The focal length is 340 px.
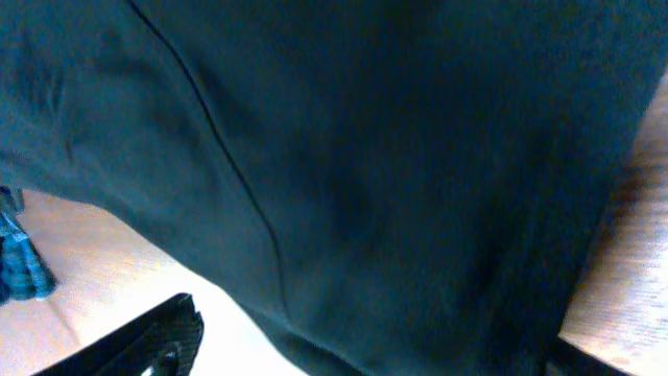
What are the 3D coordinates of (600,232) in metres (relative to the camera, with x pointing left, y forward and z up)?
(-0.056, 0.070, -0.009)

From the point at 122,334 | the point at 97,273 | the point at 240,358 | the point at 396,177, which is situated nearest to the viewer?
the point at 122,334

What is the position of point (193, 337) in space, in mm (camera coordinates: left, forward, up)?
(38, 94, -42)

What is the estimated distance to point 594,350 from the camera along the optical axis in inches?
3.22

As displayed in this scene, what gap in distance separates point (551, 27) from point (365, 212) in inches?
2.42

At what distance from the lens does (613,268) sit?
0.237 feet

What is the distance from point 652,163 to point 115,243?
12.70 inches

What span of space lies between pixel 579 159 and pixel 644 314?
3.8 cm

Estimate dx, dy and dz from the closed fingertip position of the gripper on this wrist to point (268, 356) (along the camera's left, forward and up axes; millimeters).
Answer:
(36, 101, -64)

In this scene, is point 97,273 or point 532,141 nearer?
point 532,141

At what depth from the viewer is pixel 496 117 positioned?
0.242 feet

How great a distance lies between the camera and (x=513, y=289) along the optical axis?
0.083 metres

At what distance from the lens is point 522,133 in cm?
7.2

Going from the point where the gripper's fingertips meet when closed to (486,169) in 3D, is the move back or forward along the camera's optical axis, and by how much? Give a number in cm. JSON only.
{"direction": "back", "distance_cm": 1.7}

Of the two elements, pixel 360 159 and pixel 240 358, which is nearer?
pixel 360 159

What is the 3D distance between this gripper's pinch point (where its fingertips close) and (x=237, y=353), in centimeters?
16.3

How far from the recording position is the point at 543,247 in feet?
0.250

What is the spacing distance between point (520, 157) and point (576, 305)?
3.9 centimetres

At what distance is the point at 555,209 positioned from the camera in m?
0.072

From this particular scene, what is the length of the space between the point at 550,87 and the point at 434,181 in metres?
0.031

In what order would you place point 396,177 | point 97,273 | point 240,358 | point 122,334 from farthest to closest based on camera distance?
point 97,273 > point 240,358 > point 396,177 > point 122,334

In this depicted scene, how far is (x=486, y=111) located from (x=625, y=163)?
0.088 feet

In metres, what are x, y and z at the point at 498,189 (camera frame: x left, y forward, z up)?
(-0.039, 0.078, -0.001)

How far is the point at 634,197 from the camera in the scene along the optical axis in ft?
0.213

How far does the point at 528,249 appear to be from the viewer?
78mm

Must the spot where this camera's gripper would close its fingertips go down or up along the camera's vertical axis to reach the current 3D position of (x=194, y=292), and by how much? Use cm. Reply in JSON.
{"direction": "down", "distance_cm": 3.4}
